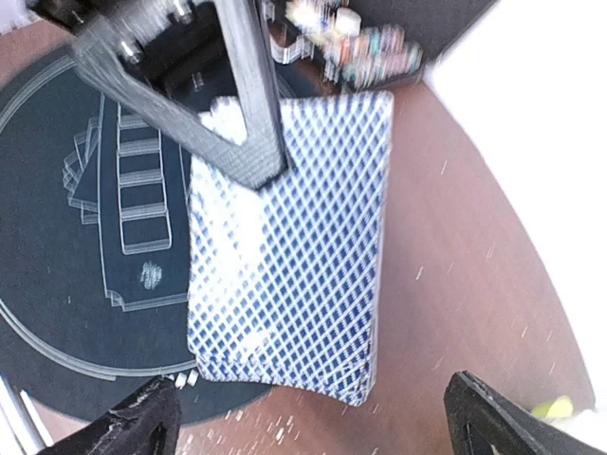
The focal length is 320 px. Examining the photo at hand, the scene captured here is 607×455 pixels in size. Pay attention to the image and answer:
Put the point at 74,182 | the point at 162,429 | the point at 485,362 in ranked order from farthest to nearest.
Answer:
the point at 485,362
the point at 74,182
the point at 162,429

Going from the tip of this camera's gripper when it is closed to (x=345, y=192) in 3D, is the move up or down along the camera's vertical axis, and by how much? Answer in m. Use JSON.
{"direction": "up", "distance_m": 0.064}

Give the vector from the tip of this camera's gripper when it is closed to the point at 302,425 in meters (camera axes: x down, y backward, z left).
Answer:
(0.127, -0.161, 0.007)

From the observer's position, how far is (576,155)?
1.240 ft

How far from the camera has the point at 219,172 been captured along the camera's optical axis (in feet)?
0.32

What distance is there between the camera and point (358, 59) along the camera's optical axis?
1.383 ft

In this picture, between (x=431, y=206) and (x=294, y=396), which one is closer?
(x=294, y=396)

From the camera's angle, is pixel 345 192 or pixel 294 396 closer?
pixel 345 192

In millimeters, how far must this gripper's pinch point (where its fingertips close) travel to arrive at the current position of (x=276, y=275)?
41

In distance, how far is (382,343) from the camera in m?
0.31

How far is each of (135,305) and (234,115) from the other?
0.22m

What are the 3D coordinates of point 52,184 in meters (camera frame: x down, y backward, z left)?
(-0.039, -0.244, 0.248)

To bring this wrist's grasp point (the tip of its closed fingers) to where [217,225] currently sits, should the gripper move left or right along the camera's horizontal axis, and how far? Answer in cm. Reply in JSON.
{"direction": "left", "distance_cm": 3.0}

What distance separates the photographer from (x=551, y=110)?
38.5cm

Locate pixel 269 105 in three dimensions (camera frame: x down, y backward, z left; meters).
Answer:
(-0.036, -0.091, 0.011)

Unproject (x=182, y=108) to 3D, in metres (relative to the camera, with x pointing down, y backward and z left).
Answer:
(-0.037, -0.092, 0.040)

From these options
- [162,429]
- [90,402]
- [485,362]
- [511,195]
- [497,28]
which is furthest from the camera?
[511,195]

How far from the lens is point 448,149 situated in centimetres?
47.6

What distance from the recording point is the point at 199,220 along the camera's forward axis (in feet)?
0.33

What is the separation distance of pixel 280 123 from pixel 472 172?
1.567 ft

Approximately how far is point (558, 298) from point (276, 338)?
609mm

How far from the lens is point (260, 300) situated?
0.10m

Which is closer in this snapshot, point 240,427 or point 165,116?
point 165,116

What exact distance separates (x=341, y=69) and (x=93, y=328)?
1.353 feet

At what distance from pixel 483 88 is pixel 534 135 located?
118 millimetres

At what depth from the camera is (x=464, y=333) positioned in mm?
354
